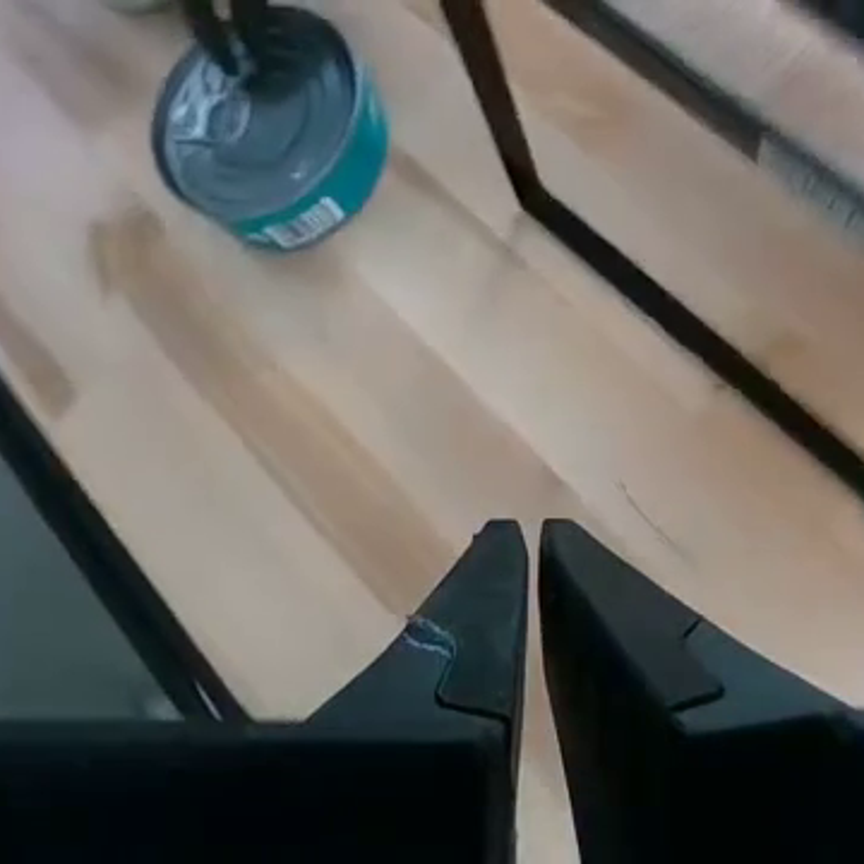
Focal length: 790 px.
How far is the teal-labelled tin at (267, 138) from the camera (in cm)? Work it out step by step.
Physical span ≈ 8.2 cm
Edge pixels: (173, 186), (373, 86)
Span in the image = sqrt((373 - 173)^2 + (186 - 86)^2) = 224 px
Depth = focal length * physical span / span in the image = 790 * 8.2 / 224 = 28.9 cm
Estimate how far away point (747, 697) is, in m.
0.061
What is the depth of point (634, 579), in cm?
8.5
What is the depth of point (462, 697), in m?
0.061
